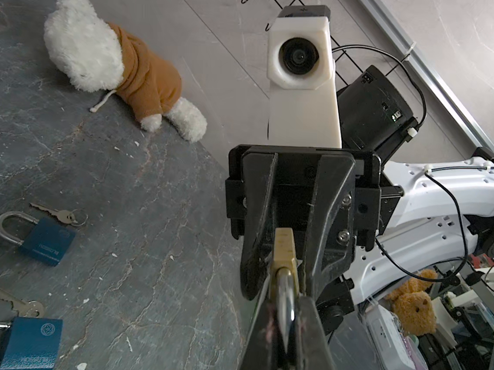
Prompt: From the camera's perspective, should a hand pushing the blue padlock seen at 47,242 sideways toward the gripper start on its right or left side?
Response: left

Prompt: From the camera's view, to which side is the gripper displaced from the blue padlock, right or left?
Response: right

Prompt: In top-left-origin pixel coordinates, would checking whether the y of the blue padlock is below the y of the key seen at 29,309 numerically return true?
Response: yes

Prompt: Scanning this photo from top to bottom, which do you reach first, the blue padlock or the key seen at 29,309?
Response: the blue padlock

